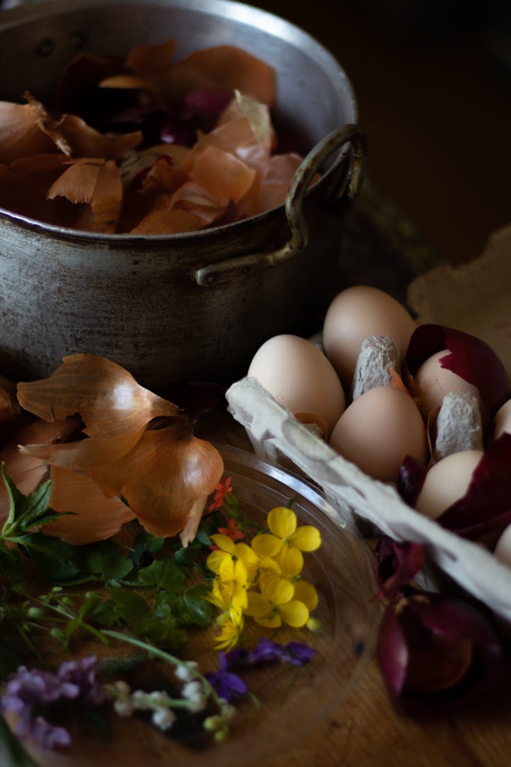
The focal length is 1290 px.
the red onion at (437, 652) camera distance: 21.1 inches
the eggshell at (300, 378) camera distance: 24.0 inches
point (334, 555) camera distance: 23.6 inches
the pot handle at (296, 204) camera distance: 23.5 inches
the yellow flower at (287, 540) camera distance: 23.0 inches
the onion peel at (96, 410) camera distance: 24.2 inches
